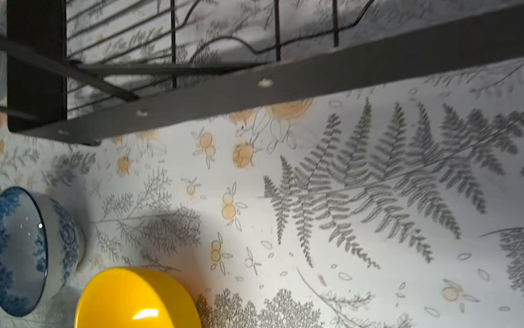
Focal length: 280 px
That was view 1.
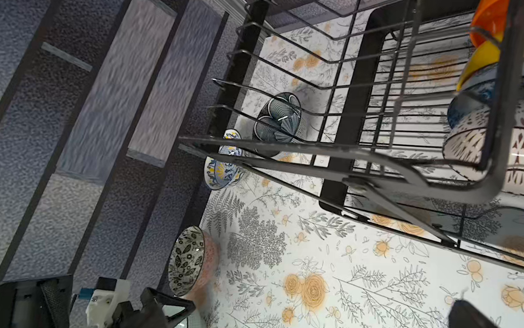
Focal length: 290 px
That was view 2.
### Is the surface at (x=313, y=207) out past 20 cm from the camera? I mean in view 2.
Yes.

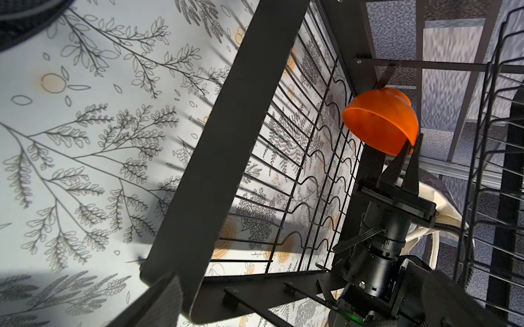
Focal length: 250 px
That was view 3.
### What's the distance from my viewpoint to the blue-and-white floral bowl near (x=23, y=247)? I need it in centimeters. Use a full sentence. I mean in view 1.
The camera sees the blue-and-white floral bowl near (x=23, y=247) at a depth of 29 cm.

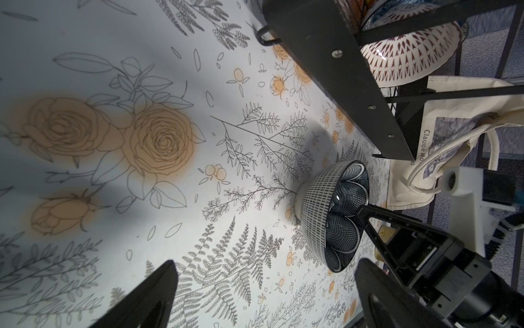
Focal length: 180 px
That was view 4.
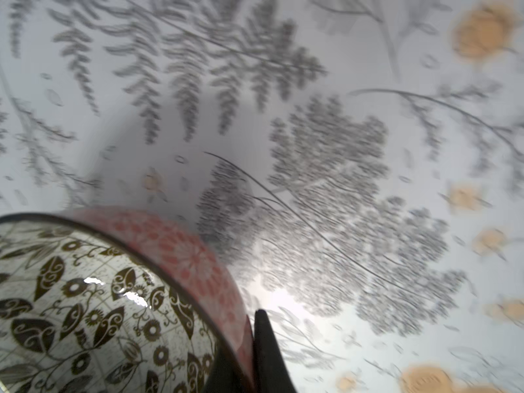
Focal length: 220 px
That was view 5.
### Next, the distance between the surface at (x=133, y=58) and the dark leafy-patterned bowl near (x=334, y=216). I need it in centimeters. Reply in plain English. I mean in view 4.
Straight-line distance, the surface at (x=133, y=58) to the dark leafy-patterned bowl near (x=334, y=216): 25 cm.

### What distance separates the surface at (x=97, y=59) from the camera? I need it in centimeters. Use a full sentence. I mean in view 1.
Looking through the camera, the surface at (x=97, y=59) is about 31 cm away.

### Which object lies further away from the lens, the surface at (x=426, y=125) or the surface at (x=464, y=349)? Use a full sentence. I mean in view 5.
Comparing how far the surface at (x=426, y=125) and the surface at (x=464, y=349) are from the camera, the farther is the surface at (x=464, y=349).

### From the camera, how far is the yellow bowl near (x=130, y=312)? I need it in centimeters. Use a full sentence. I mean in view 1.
Along the camera's viewing axis, the yellow bowl near (x=130, y=312) is 23 cm out.

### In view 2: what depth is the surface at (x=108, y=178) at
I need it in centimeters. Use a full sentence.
From where the picture was taken, the surface at (x=108, y=178) is about 60 cm away.

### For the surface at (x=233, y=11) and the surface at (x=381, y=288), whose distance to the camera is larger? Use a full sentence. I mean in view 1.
Out of the surface at (x=233, y=11) and the surface at (x=381, y=288), the one further from the camera is the surface at (x=233, y=11).

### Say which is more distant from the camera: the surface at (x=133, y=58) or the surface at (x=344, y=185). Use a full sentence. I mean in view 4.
Depth comparison of the surface at (x=133, y=58) and the surface at (x=344, y=185): the farther is the surface at (x=344, y=185).

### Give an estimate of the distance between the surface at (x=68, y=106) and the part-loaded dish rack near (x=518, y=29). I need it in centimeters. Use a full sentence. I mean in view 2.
The estimated distance from the part-loaded dish rack near (x=518, y=29) to the surface at (x=68, y=106) is 63 cm.

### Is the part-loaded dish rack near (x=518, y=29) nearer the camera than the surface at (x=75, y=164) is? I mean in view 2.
Yes.

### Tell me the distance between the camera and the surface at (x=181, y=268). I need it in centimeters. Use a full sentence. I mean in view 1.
Along the camera's viewing axis, the surface at (x=181, y=268) is 24 cm out.

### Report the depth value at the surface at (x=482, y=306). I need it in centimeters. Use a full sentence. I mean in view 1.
The camera is separated from the surface at (x=482, y=306) by 15 cm.

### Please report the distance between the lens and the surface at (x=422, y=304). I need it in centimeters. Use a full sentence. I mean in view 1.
Along the camera's viewing axis, the surface at (x=422, y=304) is 16 cm out.

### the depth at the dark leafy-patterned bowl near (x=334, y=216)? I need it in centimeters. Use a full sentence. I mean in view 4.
Relative to the camera, the dark leafy-patterned bowl near (x=334, y=216) sits at a depth of 25 cm.

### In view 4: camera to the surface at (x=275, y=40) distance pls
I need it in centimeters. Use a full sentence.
The surface at (x=275, y=40) lies at roughly 16 cm from the camera.

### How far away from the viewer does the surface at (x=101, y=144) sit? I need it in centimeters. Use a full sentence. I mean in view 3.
The distance from the camera to the surface at (x=101, y=144) comes out to 16 cm.

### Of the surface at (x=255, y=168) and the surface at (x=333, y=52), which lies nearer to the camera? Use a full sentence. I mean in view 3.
Of the surface at (x=255, y=168) and the surface at (x=333, y=52), the shallower in depth is the surface at (x=255, y=168).

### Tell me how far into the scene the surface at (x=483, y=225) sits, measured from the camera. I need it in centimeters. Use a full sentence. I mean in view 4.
The surface at (x=483, y=225) has a depth from the camera of 18 cm.

